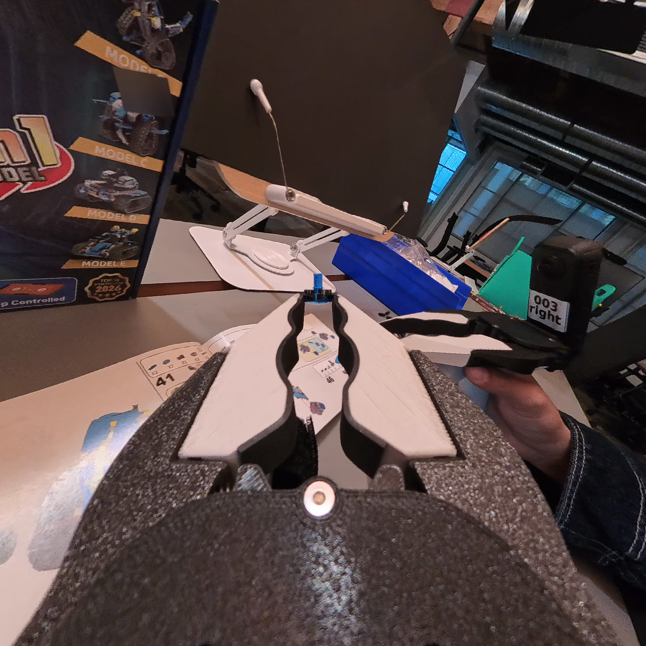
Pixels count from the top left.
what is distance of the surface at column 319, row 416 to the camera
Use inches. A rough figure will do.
about 9in
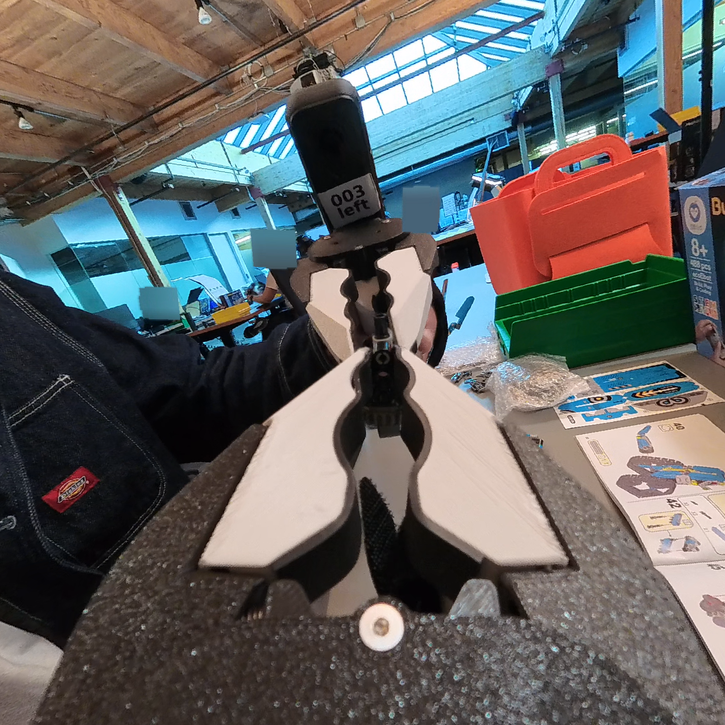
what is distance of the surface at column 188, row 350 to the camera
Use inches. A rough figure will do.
about 20in
